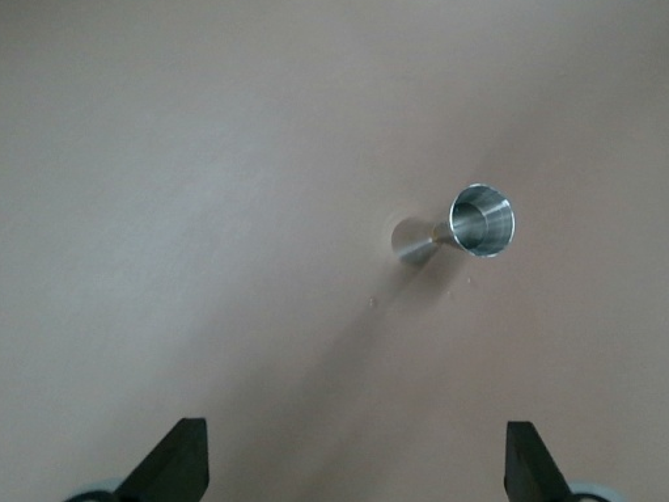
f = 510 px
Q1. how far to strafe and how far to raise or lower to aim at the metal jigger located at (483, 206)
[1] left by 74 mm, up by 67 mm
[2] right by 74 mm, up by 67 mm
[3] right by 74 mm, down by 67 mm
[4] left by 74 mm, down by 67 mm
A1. 2

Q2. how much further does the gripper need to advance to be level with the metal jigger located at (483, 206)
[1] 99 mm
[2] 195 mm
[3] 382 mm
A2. 2

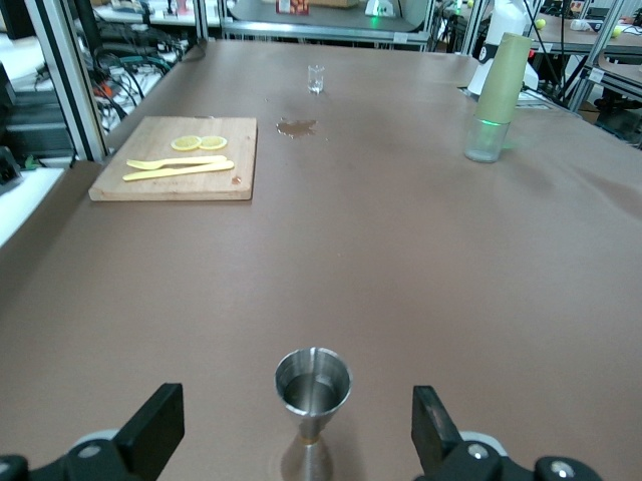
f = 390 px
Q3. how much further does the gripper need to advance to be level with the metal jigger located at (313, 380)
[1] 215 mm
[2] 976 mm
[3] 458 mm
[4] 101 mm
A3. 4

